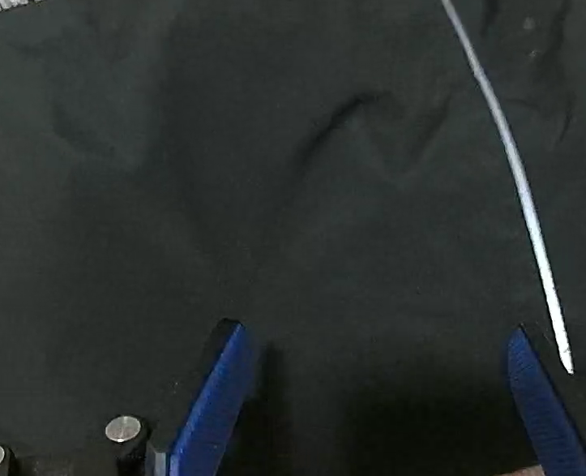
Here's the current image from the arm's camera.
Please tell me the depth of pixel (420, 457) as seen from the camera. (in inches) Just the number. 5.2
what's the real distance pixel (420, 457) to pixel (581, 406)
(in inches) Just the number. 2.8
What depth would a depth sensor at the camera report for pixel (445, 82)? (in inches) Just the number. 6.5
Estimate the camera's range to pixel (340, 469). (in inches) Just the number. 5.3
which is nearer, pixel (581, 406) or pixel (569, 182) pixel (581, 406)
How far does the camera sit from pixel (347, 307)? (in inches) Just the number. 5.5
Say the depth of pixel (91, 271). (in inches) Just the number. 5.9
